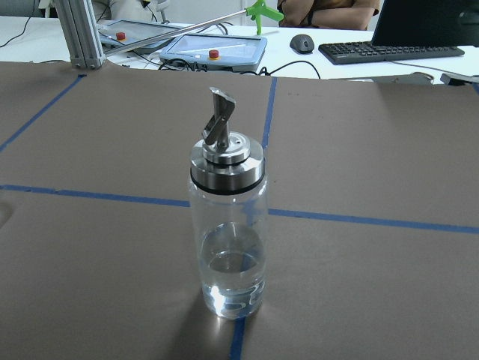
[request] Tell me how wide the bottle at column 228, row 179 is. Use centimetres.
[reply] 5.5 centimeters
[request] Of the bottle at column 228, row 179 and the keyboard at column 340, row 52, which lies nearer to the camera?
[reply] The bottle
